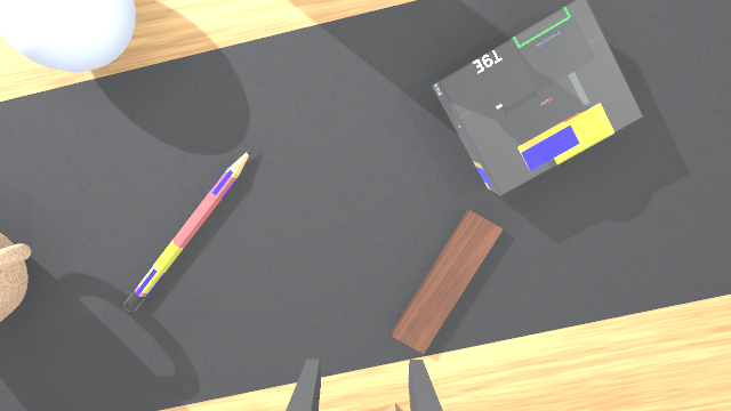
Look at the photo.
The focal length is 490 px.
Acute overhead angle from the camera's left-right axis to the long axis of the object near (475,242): 60°
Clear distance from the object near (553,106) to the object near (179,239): 113 mm
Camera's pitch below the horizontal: 80°
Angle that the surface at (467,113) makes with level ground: 0°
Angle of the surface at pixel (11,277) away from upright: 9°
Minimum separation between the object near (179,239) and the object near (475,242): 132 mm
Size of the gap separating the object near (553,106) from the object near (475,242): 16 mm
